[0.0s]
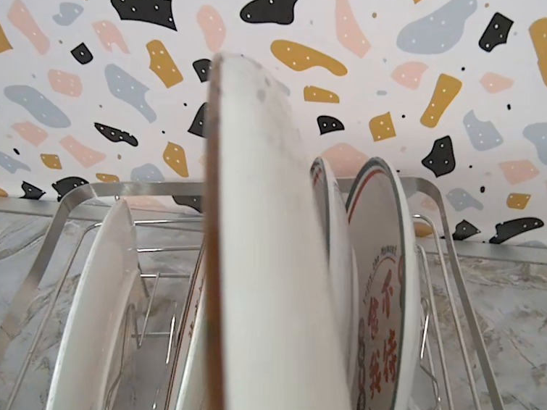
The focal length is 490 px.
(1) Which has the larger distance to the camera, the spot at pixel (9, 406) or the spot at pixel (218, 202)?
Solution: The spot at pixel (9, 406)
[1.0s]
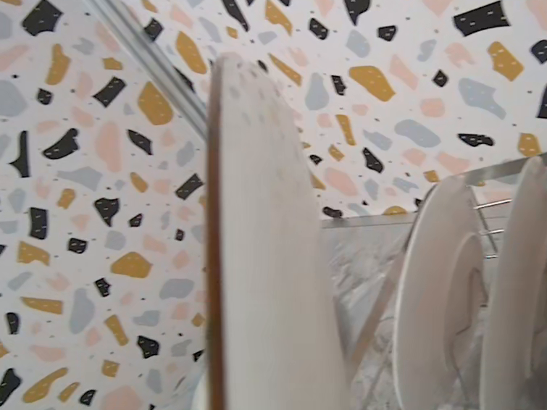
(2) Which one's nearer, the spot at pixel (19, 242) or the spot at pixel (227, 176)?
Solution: The spot at pixel (227, 176)
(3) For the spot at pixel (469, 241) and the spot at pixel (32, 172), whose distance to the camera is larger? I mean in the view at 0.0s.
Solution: The spot at pixel (32, 172)
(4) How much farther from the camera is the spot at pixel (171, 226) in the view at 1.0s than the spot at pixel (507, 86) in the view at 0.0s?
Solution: 460 millimeters
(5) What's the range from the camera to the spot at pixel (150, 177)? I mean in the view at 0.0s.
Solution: Roughly 564 millimeters
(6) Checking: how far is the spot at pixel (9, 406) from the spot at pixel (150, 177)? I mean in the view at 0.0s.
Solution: Roughly 252 millimeters
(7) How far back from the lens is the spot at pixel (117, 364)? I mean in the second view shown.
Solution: Roughly 798 millimeters
